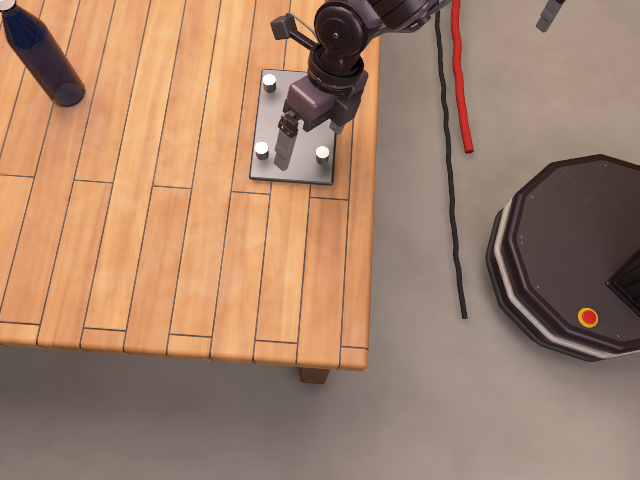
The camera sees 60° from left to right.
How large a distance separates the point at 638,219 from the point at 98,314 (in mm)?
1295

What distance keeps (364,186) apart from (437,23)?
1.27 metres

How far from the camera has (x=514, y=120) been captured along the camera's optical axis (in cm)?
180.3

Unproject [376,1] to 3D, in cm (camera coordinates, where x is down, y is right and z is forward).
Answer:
(-24.7, 5.8, 57.8)

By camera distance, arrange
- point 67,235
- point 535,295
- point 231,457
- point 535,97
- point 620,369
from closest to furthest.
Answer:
1. point 67,235
2. point 535,295
3. point 231,457
4. point 620,369
5. point 535,97

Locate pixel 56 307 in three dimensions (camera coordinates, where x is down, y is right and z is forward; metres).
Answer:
(0.095, -0.371, 0.788)

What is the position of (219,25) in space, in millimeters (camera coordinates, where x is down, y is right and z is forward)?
(-365, -171, 950)

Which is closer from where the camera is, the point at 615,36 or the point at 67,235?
the point at 67,235

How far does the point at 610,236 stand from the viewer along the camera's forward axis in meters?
1.40

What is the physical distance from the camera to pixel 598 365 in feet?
5.11

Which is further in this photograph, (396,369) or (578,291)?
(396,369)

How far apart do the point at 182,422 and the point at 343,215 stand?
91.4 cm

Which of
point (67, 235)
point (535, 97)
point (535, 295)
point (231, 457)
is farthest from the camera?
point (535, 97)

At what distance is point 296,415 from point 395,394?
273mm

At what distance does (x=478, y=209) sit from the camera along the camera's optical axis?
169.9 centimetres

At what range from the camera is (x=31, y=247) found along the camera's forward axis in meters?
0.82

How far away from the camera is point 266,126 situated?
88.0 cm

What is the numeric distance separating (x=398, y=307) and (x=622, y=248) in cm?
59.2

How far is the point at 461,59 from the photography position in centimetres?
187.4

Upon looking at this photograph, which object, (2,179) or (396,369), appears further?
(396,369)

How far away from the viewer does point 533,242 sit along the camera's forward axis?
1.39 m

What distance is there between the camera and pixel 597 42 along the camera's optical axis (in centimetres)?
191.0

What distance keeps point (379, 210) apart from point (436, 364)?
0.48 metres
